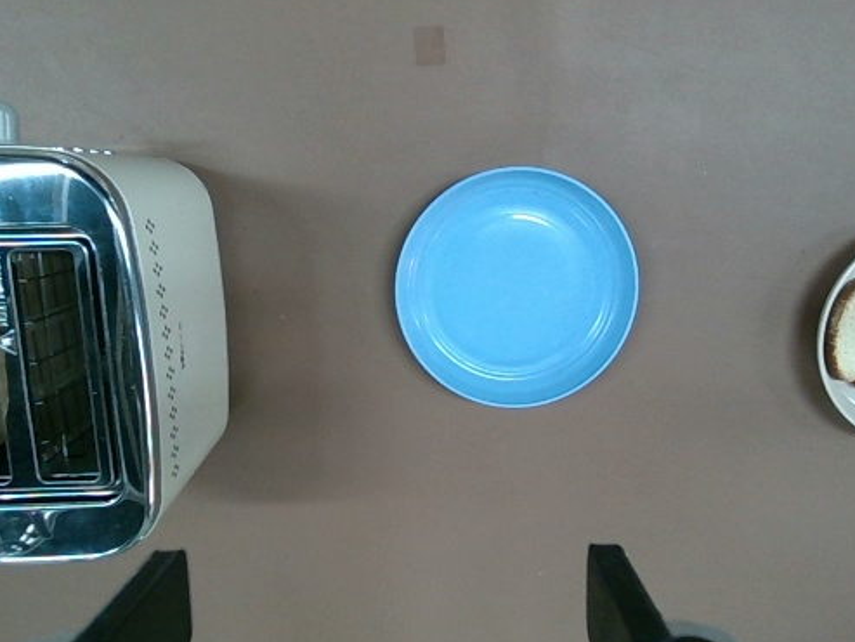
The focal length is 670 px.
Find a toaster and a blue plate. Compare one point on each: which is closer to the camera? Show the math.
Toaster: pixel (89, 243), depth ≈ 37.1 cm
Blue plate: pixel (517, 275), depth ≈ 56.1 cm
Compare the depths: 37.1 < 56.1
Closer to the camera: toaster
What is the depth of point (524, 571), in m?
0.621
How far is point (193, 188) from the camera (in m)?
0.501
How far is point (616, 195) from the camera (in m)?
0.558
